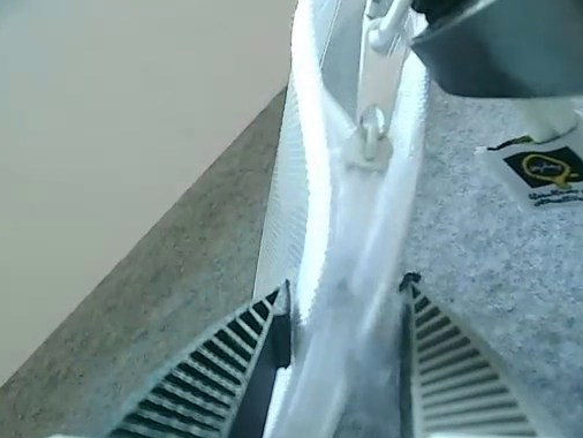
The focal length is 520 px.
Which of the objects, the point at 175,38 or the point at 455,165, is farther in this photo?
the point at 175,38

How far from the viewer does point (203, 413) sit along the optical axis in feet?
0.286

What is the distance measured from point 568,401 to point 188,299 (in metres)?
0.271

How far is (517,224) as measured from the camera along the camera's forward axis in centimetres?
27.9

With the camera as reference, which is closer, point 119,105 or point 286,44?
point 119,105

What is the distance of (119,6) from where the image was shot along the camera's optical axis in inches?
17.24

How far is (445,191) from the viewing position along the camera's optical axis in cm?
32.8

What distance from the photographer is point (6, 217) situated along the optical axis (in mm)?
426

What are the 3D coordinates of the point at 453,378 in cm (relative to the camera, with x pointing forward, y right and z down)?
(8.9, 2.8, 2.7)

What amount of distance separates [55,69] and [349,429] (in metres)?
0.353

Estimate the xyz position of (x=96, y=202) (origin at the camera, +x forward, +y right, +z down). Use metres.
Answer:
(0.465, -0.172, -0.015)

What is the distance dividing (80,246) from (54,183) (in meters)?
0.060

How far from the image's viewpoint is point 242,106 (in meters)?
0.526

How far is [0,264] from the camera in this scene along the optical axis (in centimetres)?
43.3

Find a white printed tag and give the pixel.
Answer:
(553, 170)

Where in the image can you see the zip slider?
(372,127)

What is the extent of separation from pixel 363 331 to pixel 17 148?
39.0 cm

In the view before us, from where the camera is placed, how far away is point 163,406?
3.41 inches
